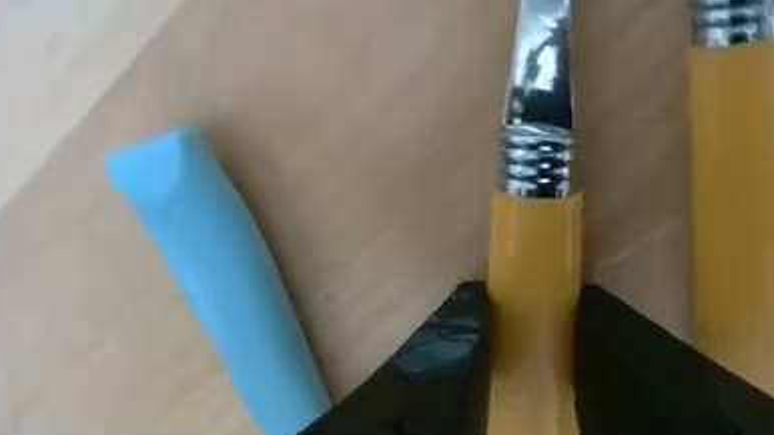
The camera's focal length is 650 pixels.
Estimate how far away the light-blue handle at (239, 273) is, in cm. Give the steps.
Physical size ≈ 1.4 cm
Edge pixels: (191, 302), (270, 255)
Apparent size = √((270 - 191)² + (302 - 255)²) = 92 px
Distance = focal length × physical size / apparent size = 650 × 1.4 / 92 = 9.9 cm
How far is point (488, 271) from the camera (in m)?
0.099
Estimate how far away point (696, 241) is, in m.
0.091
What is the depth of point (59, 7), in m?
0.095
